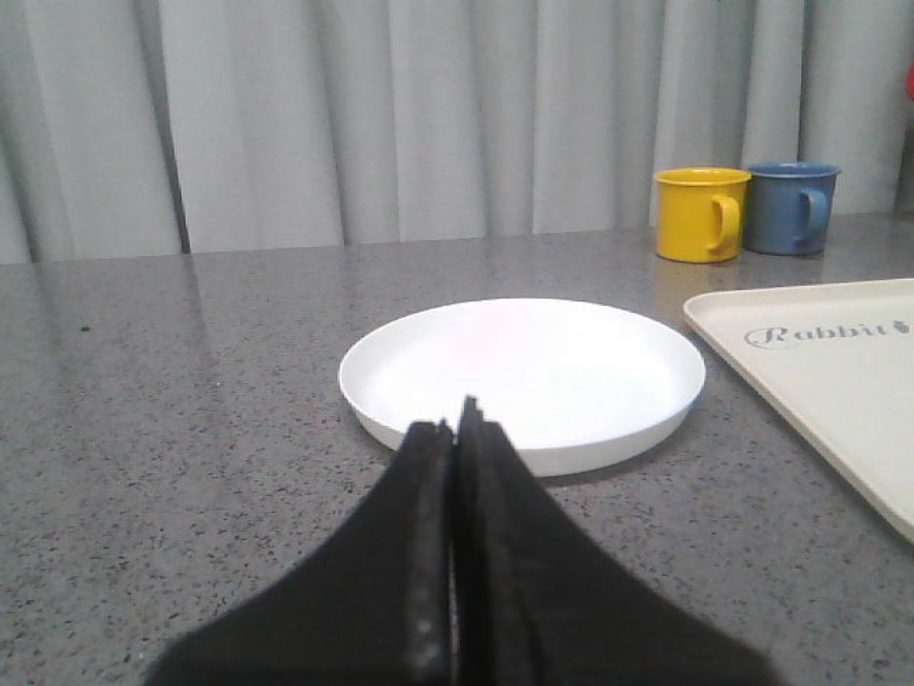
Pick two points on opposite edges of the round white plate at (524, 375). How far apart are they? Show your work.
Actual span: about 17.0 cm
Opposite edges: (340, 388), (703, 388)
Apparent span = 703 - 340 = 363 px
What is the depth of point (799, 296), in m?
0.465
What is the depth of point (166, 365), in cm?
43.4
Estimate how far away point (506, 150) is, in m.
0.691
